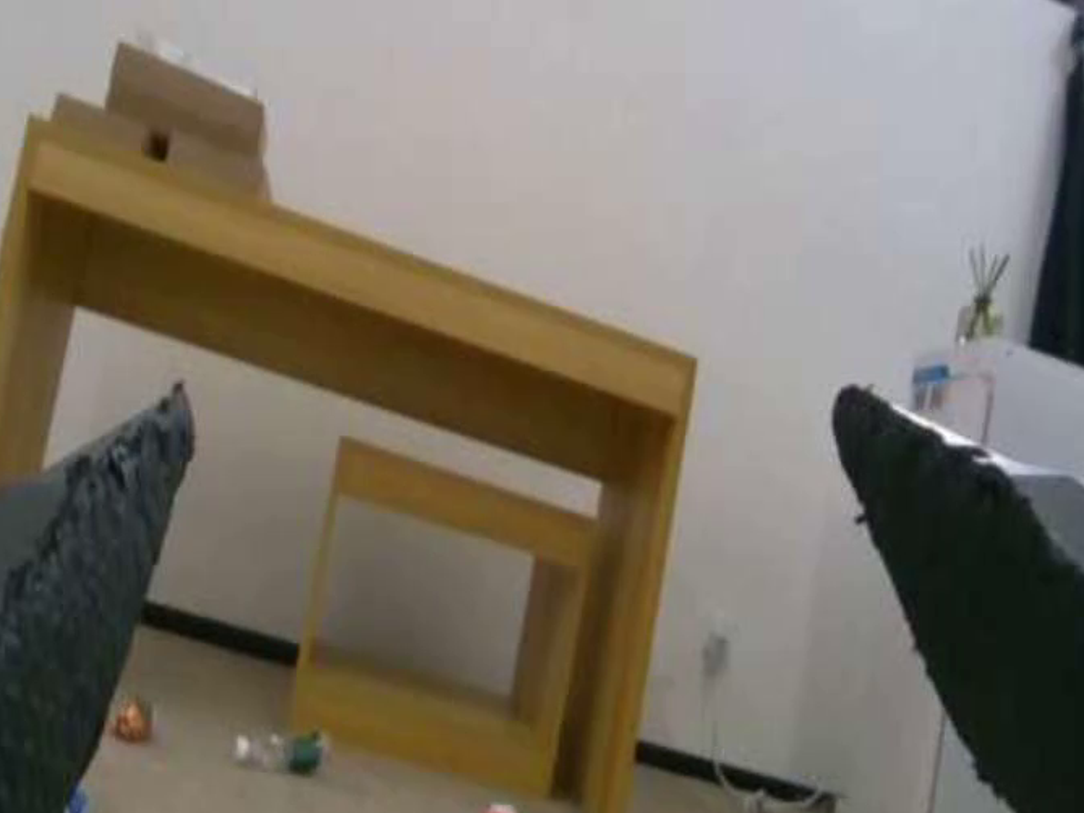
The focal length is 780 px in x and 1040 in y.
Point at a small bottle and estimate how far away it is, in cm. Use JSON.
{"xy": [266, 752], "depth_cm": 137.2}
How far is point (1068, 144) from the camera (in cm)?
244.5
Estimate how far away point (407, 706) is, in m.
1.652
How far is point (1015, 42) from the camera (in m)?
2.438
